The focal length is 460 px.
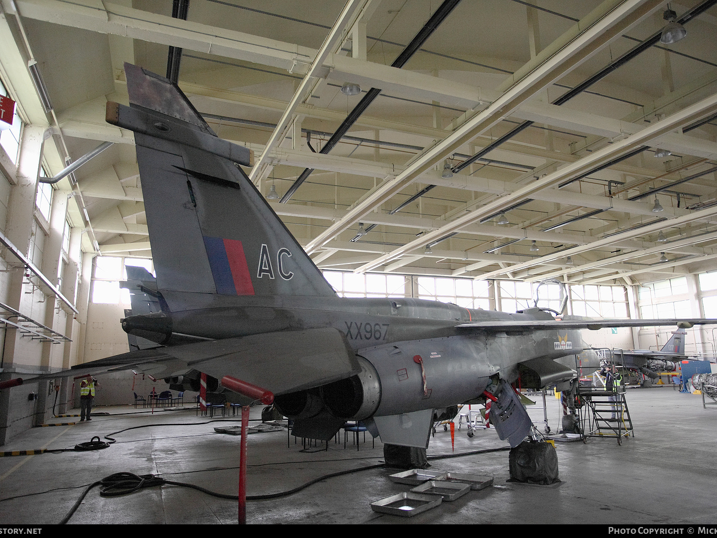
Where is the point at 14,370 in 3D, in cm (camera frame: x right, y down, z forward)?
(-768, 228, 1028)

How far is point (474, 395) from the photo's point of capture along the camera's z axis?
21.8ft

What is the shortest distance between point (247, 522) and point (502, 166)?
1519cm

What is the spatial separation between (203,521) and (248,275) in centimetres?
256

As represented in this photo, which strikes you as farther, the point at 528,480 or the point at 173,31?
the point at 173,31

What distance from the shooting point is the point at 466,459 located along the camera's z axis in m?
8.19

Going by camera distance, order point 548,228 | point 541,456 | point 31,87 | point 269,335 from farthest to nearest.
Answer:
point 548,228 → point 31,87 → point 541,456 → point 269,335

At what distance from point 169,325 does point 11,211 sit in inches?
317

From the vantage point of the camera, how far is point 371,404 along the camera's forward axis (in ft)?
16.9

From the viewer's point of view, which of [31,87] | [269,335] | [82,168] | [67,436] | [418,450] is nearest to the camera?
[269,335]

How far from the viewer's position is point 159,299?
4708 mm

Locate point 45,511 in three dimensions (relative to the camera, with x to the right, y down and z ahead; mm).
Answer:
(-3429, 2659, 5038)

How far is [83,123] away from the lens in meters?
11.2

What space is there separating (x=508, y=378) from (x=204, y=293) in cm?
506

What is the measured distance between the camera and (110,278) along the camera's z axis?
24.0 meters

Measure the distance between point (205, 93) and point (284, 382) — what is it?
31.4ft

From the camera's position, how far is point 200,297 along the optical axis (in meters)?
4.83

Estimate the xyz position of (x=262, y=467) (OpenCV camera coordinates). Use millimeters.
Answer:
(-1567, 3249, 7469)

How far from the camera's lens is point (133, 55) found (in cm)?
1010

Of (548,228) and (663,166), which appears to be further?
(548,228)

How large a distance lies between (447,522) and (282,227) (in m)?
3.80

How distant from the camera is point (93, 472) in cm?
730

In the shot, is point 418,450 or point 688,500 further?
point 418,450
